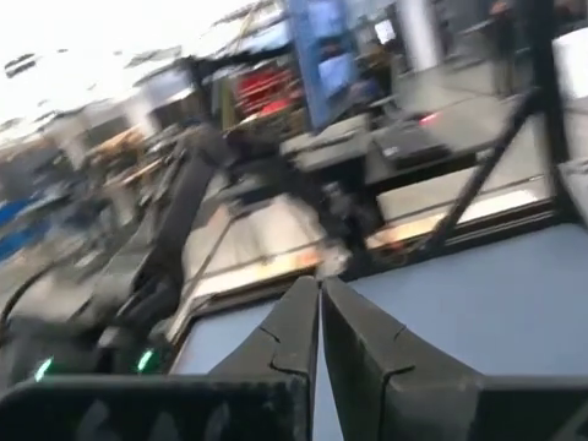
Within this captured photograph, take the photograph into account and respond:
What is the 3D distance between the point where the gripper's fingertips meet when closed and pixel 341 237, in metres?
0.63

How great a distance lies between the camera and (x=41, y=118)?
12.995ft

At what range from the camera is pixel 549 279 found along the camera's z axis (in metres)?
0.57

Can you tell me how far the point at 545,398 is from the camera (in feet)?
0.12

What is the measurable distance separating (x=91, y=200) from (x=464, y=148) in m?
4.24

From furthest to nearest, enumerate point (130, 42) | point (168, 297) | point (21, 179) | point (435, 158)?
point (21, 179) → point (130, 42) → point (435, 158) → point (168, 297)

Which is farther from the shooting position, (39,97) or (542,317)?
(39,97)

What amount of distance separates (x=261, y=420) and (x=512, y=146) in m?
0.73

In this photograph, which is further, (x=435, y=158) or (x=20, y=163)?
(x=20, y=163)

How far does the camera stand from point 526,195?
0.79 metres

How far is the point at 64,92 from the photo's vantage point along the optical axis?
12.767ft

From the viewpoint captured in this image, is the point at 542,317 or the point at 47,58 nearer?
the point at 542,317

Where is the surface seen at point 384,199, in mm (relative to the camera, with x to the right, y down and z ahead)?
(251, -60, 1119)

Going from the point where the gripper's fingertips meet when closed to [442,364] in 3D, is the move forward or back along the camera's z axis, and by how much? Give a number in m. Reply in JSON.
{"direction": "back", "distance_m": 0.049}

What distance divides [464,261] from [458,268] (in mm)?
23

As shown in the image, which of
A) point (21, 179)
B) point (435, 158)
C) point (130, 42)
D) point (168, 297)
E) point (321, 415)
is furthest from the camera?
point (21, 179)

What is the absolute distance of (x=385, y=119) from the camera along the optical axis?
1477mm

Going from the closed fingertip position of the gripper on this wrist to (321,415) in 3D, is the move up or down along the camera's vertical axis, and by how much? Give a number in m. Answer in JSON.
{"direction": "down", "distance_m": 0.220}

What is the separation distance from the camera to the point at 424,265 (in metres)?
0.72

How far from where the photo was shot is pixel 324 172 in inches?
43.78

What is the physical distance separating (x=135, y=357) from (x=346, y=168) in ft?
2.87

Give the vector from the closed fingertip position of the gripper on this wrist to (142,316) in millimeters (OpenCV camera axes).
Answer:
(-137, 63, 226)

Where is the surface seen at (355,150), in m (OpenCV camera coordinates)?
(0.179, -0.205, 1.163)

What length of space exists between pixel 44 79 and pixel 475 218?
439.3 cm

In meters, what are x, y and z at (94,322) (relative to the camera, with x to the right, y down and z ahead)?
(-0.166, 0.085, 0.323)

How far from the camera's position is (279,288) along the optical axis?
804 millimetres

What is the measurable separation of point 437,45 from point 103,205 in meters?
3.75
